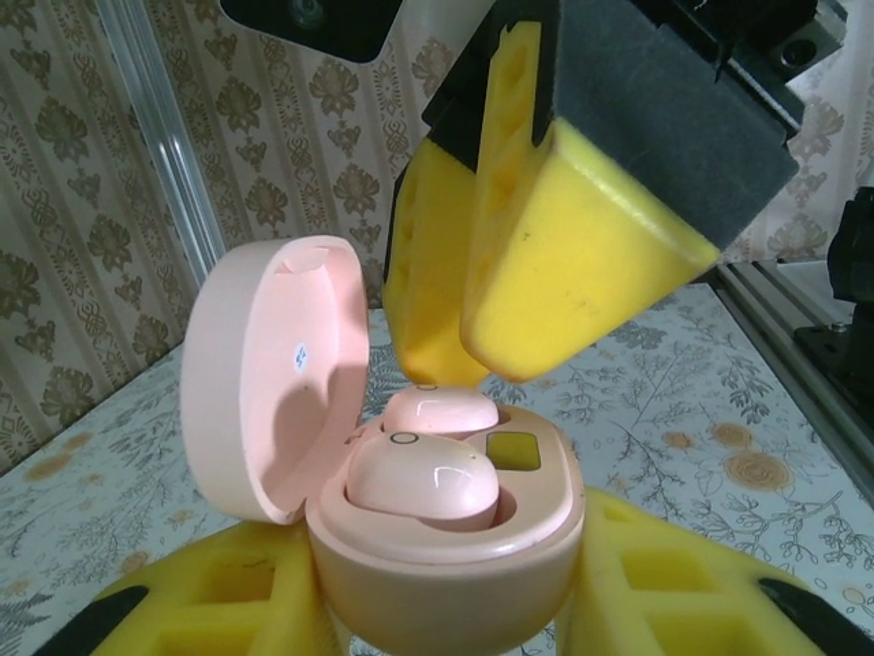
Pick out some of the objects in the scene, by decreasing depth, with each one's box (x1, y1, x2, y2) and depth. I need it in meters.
- pink wireless earbud: [382, 385, 498, 437], 0.094 m
- pink wireless earbud: [347, 432, 500, 530], 0.068 m

